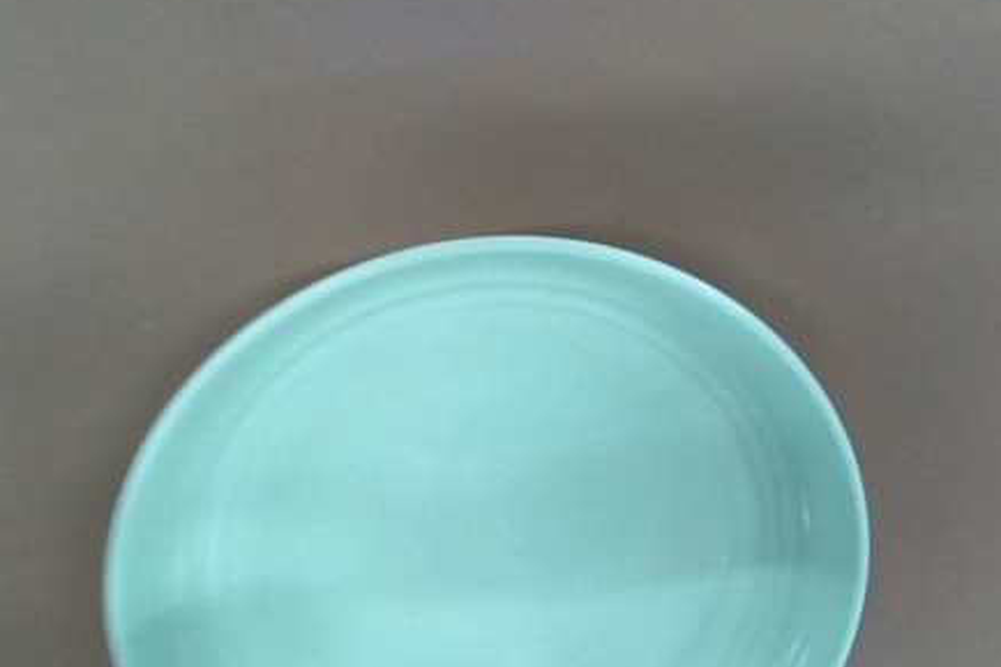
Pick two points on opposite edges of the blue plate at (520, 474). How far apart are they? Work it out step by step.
Real size ≈ 19.4 cm
Edges: (112, 534), (866, 551)
Size in the image = sqrt((866 - 112)^2 + (551 - 534)^2) = 754 px
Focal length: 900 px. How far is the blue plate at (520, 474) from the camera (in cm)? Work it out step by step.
Depth = focal length * real size / size in the image = 900 * 19.4 / 754 = 23.2 cm
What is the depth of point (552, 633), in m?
0.26
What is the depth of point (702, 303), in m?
0.22
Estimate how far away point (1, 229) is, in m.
0.21
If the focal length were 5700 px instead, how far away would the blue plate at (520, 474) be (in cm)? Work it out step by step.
Depth = focal length * real size / size in the image = 5700 * 19.4 / 754 = 146.7 cm
